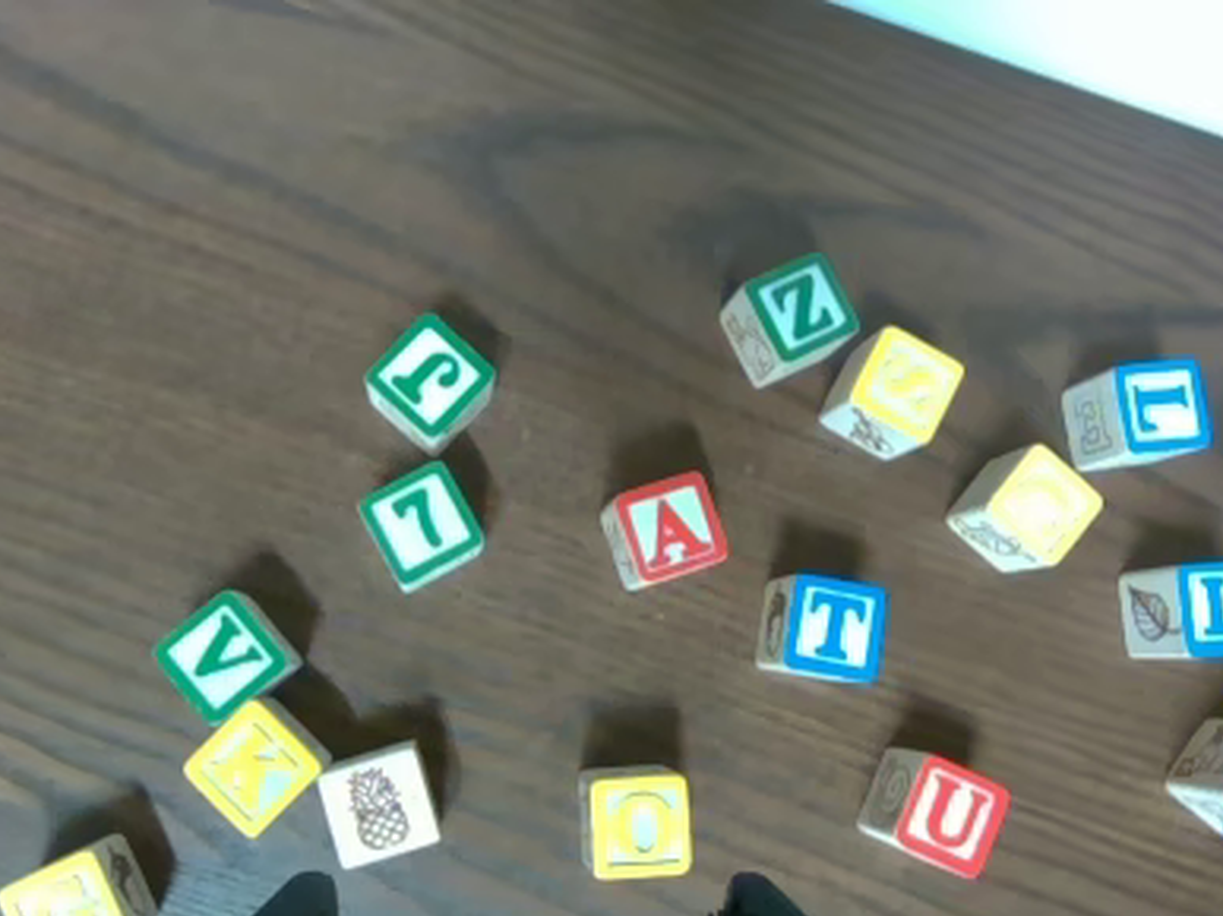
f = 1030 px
Prompt: I'd like to know the width of the yellow cube at pixel (254,762).
Response: 3 cm

Prompt: Ignore everything else; how wide is the yellow-faced cube at pixel (633,822)?
Response: 3 cm

Prompt: Would the pineapple-picture cube at pixel (380,825) make it through a 5 cm-wide passage? Return a boolean.
Response: true

